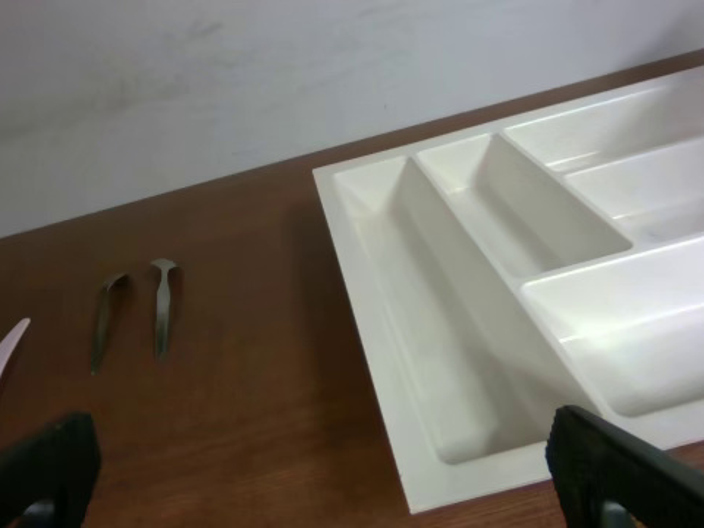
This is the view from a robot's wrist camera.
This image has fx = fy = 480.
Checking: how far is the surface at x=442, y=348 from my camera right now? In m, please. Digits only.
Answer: 0.322
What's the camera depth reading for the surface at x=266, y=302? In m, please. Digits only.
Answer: 0.391
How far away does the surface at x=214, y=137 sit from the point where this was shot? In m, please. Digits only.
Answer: 0.584
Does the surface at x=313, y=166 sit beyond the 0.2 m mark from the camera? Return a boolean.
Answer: True
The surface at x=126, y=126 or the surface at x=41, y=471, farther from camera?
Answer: surface at x=126, y=126
